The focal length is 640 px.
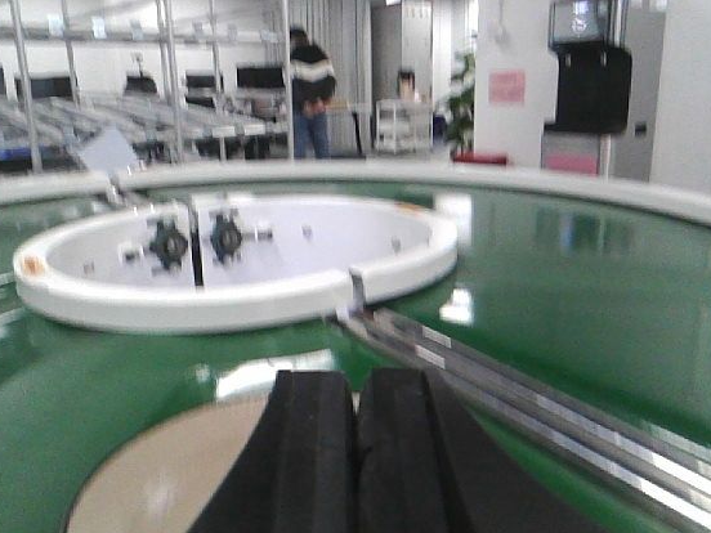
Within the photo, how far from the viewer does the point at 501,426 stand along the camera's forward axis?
505 millimetres

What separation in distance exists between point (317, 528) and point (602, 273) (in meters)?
0.867

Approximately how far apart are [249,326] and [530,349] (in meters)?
0.295

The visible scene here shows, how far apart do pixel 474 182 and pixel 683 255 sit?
0.689 m

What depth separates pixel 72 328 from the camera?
2.288ft

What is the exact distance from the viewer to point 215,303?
67.5cm

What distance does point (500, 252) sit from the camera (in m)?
0.988

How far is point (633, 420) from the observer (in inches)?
20.08

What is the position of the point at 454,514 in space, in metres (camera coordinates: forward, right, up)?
(0.082, 0.012, -0.032)

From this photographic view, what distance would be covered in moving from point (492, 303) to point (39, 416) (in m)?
0.497

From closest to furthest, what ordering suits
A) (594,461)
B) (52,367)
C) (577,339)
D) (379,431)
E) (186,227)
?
(379,431) → (594,461) → (52,367) → (577,339) → (186,227)

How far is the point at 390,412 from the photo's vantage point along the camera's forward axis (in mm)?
105

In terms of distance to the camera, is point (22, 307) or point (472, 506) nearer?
point (472, 506)

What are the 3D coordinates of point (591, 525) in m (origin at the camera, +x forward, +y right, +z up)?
(0.078, 0.029, -0.031)

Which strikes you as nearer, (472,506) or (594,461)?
(472,506)

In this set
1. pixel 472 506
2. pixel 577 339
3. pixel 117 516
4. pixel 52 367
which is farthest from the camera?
pixel 577 339

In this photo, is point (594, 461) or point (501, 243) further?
point (501, 243)

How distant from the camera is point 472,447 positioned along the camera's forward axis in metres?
0.096

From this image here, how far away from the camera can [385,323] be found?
0.715m

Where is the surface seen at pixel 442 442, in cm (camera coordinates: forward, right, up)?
(9.6, 1.3, -2.6)

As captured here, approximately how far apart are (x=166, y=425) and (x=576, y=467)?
28.1 centimetres

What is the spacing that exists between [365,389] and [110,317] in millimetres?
624

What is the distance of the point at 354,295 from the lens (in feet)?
2.450
